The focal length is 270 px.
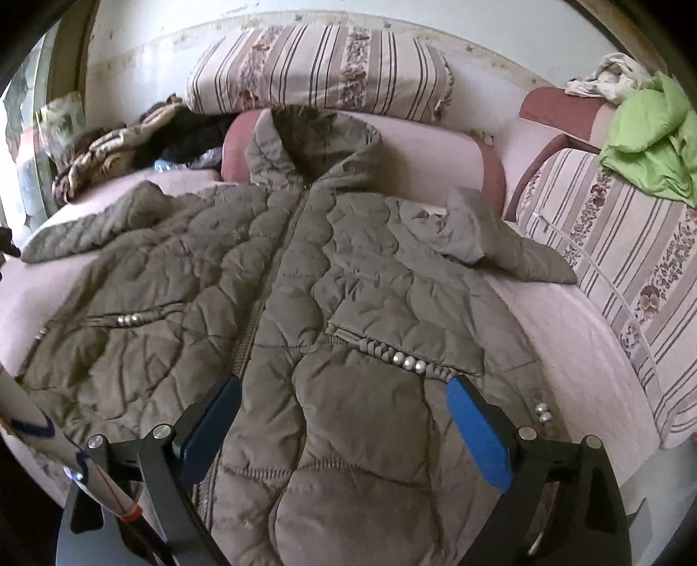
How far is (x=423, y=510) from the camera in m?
0.124

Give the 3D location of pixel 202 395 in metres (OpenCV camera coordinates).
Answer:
(-0.094, 0.064, 0.152)

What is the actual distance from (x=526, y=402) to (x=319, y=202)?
0.425 metres

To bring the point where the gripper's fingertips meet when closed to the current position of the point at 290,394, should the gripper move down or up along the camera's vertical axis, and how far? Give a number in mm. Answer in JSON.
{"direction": "down", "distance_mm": 27}

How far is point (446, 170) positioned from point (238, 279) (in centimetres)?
63.0

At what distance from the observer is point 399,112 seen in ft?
2.002

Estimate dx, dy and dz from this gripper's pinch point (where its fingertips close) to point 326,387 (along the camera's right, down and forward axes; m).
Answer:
(-0.013, 0.024, 0.049)

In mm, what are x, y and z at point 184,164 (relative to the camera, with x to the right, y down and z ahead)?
(-469, -399, 612)

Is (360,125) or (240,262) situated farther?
(360,125)

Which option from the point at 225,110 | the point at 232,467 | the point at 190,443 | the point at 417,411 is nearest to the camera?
the point at 190,443

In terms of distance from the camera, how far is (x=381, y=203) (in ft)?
1.597

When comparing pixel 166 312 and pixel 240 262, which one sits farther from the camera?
pixel 240 262

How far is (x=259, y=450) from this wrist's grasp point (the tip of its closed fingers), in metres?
0.074

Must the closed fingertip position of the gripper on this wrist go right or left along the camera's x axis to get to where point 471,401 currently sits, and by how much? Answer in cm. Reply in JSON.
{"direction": "right", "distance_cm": 4.5}

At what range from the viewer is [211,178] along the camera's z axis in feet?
2.035

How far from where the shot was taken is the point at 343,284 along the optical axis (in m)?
0.279

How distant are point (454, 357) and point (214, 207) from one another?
15.99 inches

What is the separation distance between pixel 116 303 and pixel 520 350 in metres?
0.396

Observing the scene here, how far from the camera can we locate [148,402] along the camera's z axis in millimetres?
133

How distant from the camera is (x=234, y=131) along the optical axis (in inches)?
23.38

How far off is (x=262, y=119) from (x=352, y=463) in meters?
0.618

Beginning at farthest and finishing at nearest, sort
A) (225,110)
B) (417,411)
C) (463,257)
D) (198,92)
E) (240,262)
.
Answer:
(225,110) > (198,92) > (463,257) > (240,262) > (417,411)

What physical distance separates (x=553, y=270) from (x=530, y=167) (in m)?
0.393

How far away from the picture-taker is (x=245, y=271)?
0.268 meters

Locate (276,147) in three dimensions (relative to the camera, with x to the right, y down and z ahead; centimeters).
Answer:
(-14.0, -31.7, 48.0)

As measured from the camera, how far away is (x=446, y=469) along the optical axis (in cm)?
14.9
